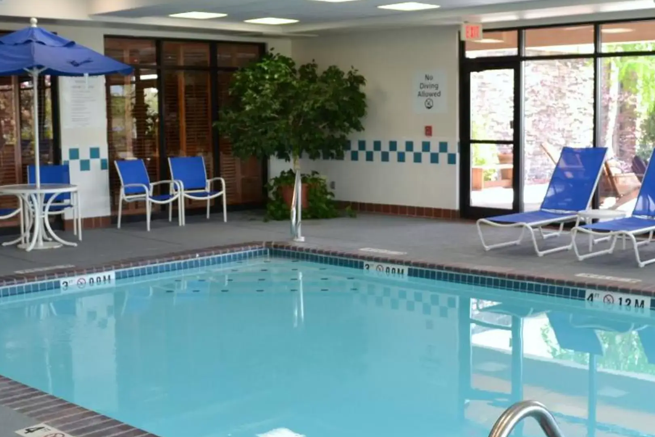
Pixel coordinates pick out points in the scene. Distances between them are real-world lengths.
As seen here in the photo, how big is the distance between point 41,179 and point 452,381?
22.5ft

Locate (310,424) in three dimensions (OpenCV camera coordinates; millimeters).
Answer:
(-83, 1052, 4932)

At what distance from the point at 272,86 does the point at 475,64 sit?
8.48 ft

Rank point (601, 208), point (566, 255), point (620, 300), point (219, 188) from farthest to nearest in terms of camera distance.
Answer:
point (219, 188)
point (601, 208)
point (566, 255)
point (620, 300)

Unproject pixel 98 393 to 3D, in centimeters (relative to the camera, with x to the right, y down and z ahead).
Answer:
(-130, 100, 556)

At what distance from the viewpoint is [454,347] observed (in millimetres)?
6455

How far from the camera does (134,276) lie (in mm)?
8977

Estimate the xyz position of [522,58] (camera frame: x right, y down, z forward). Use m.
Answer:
(2.34, -1.92, 11.53)

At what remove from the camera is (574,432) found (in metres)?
4.78

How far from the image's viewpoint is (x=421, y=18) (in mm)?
11202

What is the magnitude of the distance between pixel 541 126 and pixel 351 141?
303 cm

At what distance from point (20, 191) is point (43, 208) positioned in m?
0.44

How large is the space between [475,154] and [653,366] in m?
6.48

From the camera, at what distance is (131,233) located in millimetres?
11163

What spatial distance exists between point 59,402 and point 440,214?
27.5 ft

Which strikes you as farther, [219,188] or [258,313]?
[219,188]

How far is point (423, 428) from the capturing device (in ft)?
15.9

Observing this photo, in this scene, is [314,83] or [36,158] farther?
[314,83]

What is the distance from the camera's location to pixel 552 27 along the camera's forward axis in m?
11.2

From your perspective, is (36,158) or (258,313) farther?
(36,158)

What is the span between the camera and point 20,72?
9.69 meters

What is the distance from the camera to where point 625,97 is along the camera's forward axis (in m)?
10.7

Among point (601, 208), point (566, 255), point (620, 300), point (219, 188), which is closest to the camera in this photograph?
point (620, 300)
